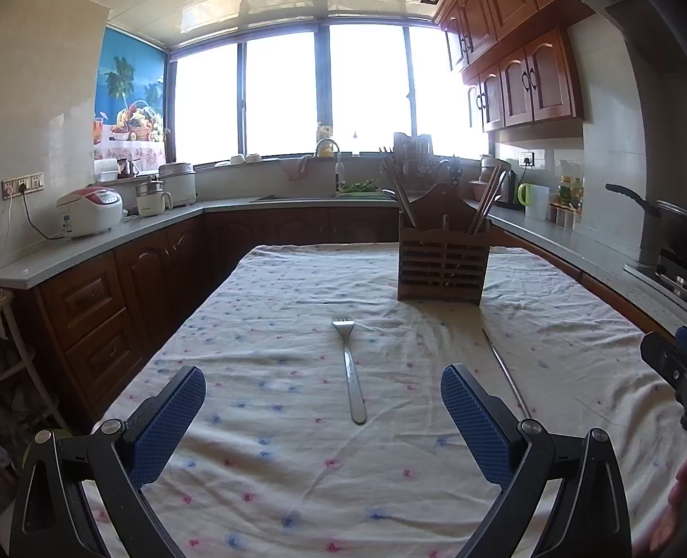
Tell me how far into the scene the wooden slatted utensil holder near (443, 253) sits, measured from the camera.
420 mm
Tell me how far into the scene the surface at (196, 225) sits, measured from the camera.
1401 mm
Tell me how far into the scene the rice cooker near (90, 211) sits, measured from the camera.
818 mm
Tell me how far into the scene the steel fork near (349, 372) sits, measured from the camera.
289 mm
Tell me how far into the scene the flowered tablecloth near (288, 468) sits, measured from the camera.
177 mm
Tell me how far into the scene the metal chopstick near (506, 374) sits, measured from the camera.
271 mm
